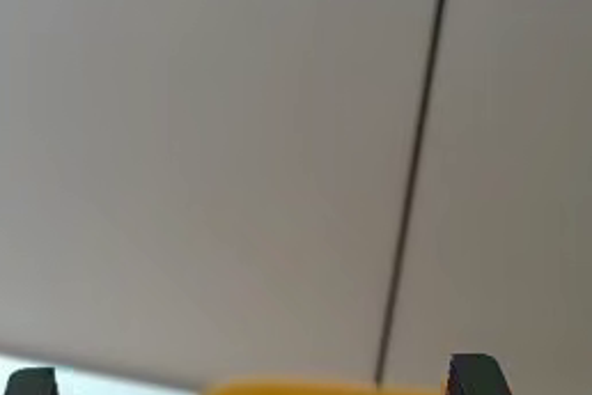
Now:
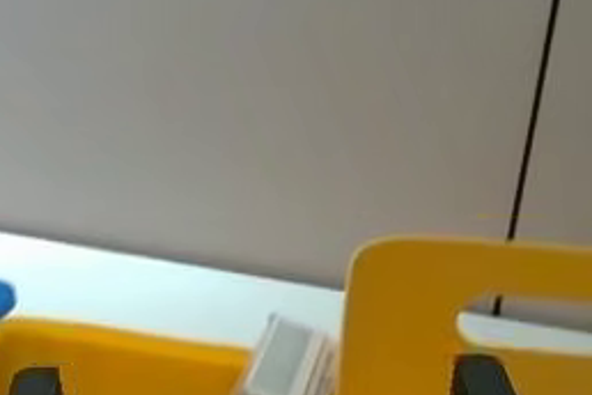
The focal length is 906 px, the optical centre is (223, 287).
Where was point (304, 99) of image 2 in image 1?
[166, 204]
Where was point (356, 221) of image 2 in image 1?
[226, 327]
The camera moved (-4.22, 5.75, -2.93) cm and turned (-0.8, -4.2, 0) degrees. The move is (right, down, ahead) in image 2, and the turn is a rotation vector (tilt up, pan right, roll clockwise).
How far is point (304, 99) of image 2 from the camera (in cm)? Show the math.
In image 1: (166, 204)
Lens distortion: small
Without the rotation = (166, 204) rotated by (0.8, 4.2, 0) degrees = (232, 191)
Shift in y = 191 - 99 = 92 px
Pixels from centre = 191 - 287 = -96 px
Depth = (focal length * move down - pixels from centre * move ahead) / shift = (906 * 5.75 - (-96) * (-2.93)) / 92 = (5209.5 - 281.28) / 92 = 4928.22 / 92 = 53.6 cm
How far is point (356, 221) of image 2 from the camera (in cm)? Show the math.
In image 1: (226, 327)
Lens distortion: small
Without the rotation = (226, 327) rotated by (0.8, 4.2, 0) degrees = (293, 314)
Shift in y = 314 - 221 = 93 px
Pixels from centre = 314 - 287 = 27 px
Depth = (focal length * move down - pixels from centre * move ahead) / shift = (906 * 5.75 - 27 * (-2.93)) / 93 = (5209.5 - (-79.11)) / 93 = 5288.61 / 93 = 56.9 cm
